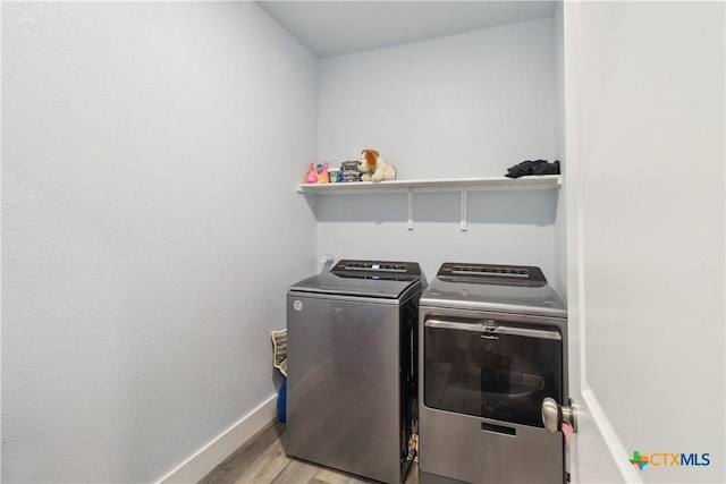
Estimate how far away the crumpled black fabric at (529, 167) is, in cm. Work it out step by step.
Edges: (506, 170), (560, 166)
Actual size ~ 31.7 cm
Apparent size = sqrt((560 - 506)**2 + (170 - 166)**2) = 54 px
Focal length ~ 310 px
Distance from the camera = focal length * actual size / apparent size = 310 * 31.7 / 54 = 182.0 cm
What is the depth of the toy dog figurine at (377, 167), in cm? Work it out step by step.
Edges: (358, 168), (395, 168)
Actual size ~ 26.9 cm
Apparent size = 395 - 358 = 37 px
Distance from the camera = focal length * actual size / apparent size = 310 * 26.9 / 37 = 225.4 cm
